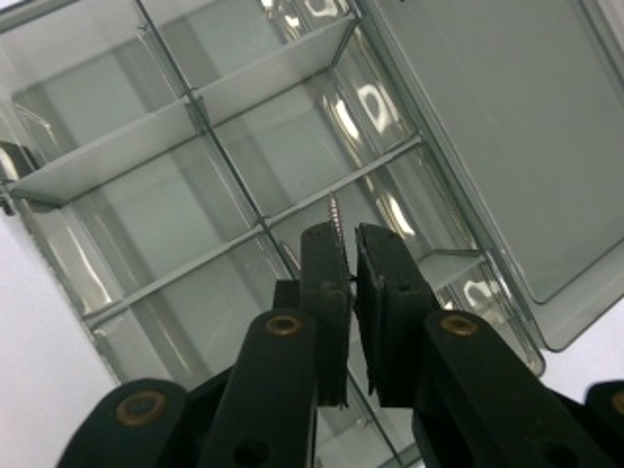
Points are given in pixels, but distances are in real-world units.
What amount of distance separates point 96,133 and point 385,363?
0.152m

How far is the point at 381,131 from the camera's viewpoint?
0.617 ft

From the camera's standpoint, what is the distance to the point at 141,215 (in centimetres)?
17.2

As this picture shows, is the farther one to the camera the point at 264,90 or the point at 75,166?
the point at 264,90

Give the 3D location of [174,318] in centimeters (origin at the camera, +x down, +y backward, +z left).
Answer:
(3.5, -17.3, 5.6)

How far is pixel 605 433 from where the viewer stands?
5.4 centimetres

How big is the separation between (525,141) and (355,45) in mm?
90

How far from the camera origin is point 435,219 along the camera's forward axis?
19.1 cm

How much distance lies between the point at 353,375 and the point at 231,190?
3.77 inches

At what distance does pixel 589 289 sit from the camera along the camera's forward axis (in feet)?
0.617

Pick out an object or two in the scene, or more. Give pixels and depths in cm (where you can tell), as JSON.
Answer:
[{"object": "thin screw", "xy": [334, 209]}, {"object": "organizer box", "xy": [219, 195], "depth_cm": 17.7}]

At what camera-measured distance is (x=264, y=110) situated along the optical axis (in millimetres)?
181

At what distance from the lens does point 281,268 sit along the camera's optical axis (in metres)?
0.180

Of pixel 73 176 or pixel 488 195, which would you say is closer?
pixel 73 176

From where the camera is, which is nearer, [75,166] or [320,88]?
[75,166]

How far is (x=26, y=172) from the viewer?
14.9cm

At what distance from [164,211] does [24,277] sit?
2.36 inches

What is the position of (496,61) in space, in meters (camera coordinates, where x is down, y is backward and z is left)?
(-0.080, -0.194, -0.085)
